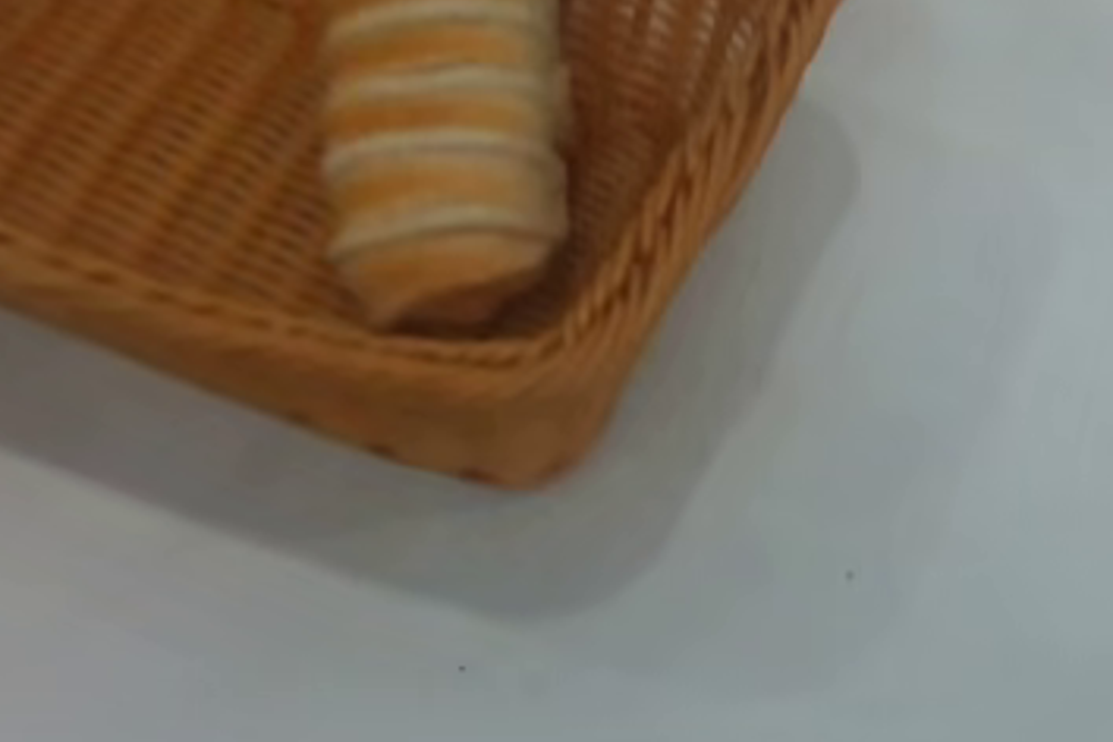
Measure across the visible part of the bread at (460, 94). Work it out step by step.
Real size ≈ 6.2 cm
Endpoints: (323, 97), (566, 93)
Size in pixels = sqrt((566 - 323)^2 + (97 - 93)^2) = 243 px
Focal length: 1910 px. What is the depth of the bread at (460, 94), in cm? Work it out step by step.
Depth = focal length * real size / size in pixels = 1910 * 6.2 / 243 = 48.7 cm
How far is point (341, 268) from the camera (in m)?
0.495
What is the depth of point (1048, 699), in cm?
47.7
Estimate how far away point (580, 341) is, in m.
0.404
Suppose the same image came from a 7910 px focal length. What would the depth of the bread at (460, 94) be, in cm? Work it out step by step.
Depth = focal length * real size / size in pixels = 7910 * 6.2 / 243 = 201.8 cm
